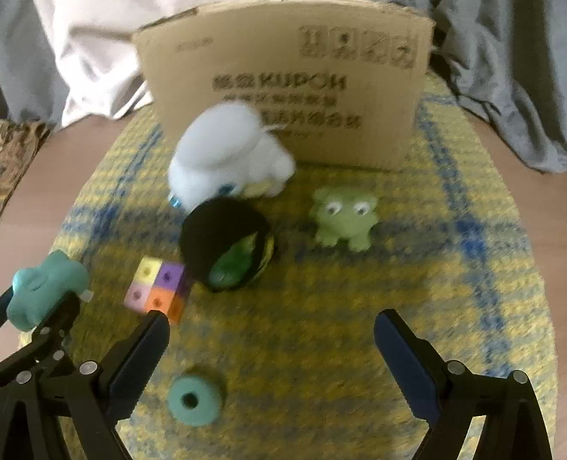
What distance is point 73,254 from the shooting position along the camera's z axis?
208 millimetres

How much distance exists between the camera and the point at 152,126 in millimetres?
328

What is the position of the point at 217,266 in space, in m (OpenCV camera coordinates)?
(-0.037, 0.021, 0.144)

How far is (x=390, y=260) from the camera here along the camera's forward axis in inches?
7.40

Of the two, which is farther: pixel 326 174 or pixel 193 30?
pixel 326 174

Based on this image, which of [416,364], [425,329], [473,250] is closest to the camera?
[416,364]

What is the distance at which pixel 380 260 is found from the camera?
18.9 cm

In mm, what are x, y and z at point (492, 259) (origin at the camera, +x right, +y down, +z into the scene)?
(185, 24, 178)

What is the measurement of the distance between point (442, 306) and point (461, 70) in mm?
415

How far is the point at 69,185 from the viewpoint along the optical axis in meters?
0.283

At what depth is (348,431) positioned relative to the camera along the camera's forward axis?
12.2 centimetres

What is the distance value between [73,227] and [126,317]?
148 millimetres

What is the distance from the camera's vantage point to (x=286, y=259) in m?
0.195

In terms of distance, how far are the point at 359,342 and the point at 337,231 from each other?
7.4cm

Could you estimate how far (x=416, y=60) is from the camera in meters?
0.141

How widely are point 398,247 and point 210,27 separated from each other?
0.217 metres

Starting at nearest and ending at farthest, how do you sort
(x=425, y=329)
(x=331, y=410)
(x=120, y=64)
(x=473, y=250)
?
(x=331, y=410)
(x=425, y=329)
(x=473, y=250)
(x=120, y=64)

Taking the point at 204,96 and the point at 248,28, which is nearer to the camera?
the point at 248,28

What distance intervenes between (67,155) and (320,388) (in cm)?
50.7

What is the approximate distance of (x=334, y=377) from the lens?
0.471 feet

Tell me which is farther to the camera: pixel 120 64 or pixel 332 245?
pixel 120 64

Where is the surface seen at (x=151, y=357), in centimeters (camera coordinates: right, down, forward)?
(-5.0, 4.9, 8.4)

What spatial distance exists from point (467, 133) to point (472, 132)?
0.041ft
